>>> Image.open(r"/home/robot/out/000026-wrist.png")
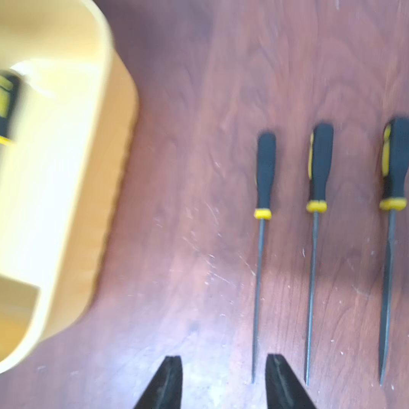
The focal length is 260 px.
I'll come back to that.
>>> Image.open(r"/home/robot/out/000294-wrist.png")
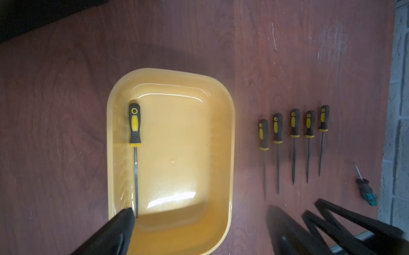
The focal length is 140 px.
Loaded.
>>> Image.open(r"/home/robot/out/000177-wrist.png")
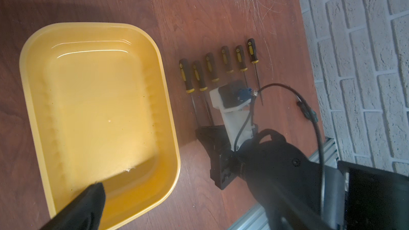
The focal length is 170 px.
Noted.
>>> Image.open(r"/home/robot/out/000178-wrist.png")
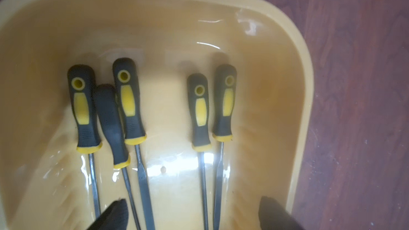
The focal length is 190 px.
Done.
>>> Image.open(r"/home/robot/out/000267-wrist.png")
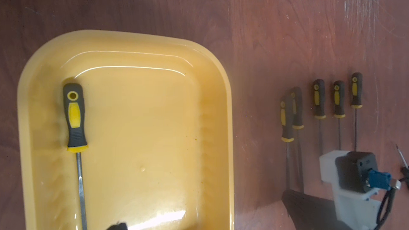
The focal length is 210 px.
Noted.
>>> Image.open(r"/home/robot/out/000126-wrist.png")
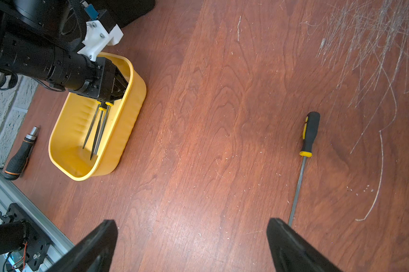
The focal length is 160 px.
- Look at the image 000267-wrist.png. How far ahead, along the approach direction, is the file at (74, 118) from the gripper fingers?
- 4.5 inches
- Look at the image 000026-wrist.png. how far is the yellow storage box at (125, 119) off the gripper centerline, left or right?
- Left: 3.3 inches
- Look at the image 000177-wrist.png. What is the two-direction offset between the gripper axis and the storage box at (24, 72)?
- Left: 6.8 inches, up: 0.9 inches
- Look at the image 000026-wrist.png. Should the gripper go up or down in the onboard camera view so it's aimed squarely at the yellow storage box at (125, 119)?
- Up
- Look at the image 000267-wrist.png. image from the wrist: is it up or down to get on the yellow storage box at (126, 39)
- Up
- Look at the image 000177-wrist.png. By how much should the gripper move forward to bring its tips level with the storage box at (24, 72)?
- 4.3 inches
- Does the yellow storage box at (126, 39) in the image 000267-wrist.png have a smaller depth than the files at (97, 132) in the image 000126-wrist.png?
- Yes
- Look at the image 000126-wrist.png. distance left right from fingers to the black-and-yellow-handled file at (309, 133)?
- Right: 6.3 inches
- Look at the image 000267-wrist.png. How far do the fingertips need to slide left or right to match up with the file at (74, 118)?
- Left: 5.8 inches
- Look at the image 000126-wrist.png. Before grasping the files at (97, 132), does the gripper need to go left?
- Yes
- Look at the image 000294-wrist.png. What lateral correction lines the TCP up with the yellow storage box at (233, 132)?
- Right: 1.8 inches
